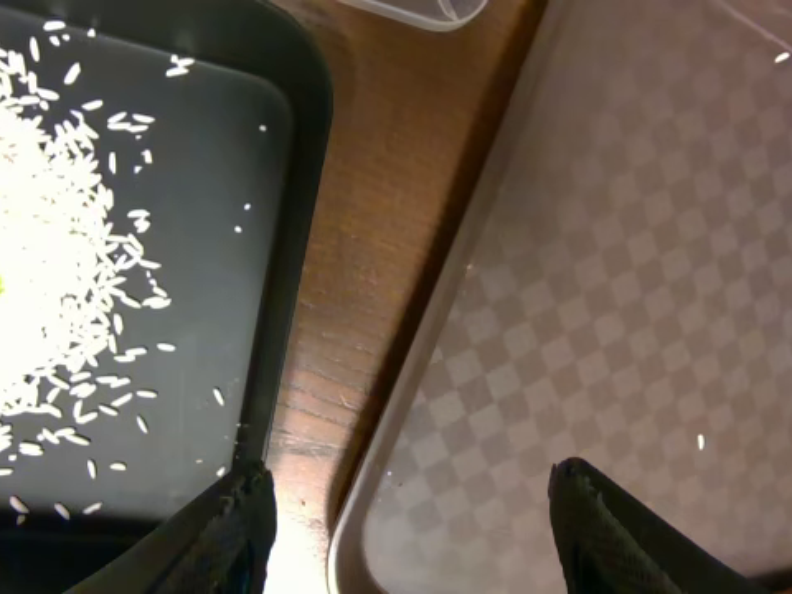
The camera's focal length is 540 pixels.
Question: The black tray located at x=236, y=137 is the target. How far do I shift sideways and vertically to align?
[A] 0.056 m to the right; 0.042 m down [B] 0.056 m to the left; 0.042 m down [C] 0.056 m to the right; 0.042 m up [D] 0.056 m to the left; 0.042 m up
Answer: D

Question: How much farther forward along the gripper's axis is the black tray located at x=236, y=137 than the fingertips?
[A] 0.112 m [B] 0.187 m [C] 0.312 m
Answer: A

